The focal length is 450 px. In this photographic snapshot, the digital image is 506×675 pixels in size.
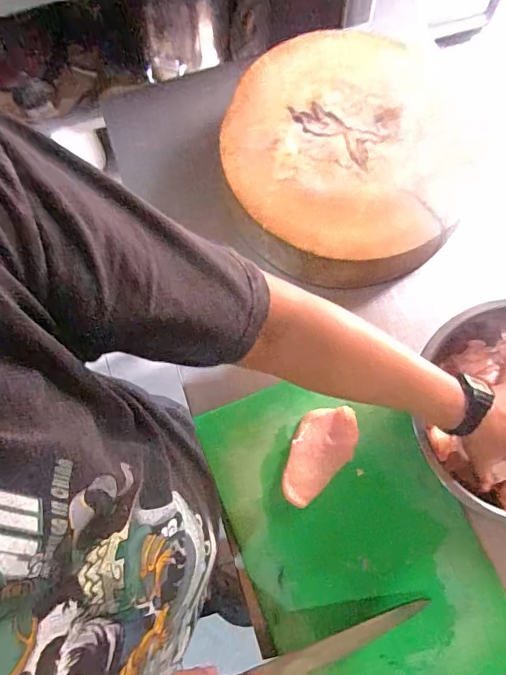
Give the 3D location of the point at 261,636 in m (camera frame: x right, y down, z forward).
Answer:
(0.012, 0.376, 0.546)

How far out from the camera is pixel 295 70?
0.73 meters

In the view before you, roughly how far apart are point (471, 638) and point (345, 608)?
0.16 m

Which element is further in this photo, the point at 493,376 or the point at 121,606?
the point at 493,376

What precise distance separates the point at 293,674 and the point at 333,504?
199 millimetres

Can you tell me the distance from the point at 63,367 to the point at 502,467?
54.0cm

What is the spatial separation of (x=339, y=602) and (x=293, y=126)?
669 millimetres

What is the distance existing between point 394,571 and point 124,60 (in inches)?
58.68

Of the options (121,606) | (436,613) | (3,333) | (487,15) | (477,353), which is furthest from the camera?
(487,15)

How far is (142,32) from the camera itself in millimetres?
1314

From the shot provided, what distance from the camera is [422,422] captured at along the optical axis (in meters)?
0.61

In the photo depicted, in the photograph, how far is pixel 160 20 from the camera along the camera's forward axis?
129.3 cm

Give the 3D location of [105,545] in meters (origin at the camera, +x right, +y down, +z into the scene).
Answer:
(-0.095, 0.136, 0.294)

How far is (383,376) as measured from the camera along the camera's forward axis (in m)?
0.43

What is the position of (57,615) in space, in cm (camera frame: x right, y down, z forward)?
(-11.6, 16.7, 27.0)

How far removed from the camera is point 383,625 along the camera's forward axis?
53.5 centimetres

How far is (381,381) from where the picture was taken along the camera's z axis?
1.429 ft

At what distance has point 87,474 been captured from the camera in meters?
0.26

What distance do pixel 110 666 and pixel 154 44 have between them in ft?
4.92

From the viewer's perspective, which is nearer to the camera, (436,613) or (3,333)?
(3,333)

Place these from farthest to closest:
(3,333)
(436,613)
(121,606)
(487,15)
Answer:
(487,15), (436,613), (121,606), (3,333)

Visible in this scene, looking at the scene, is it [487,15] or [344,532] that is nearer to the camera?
[344,532]

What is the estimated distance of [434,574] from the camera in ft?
1.81
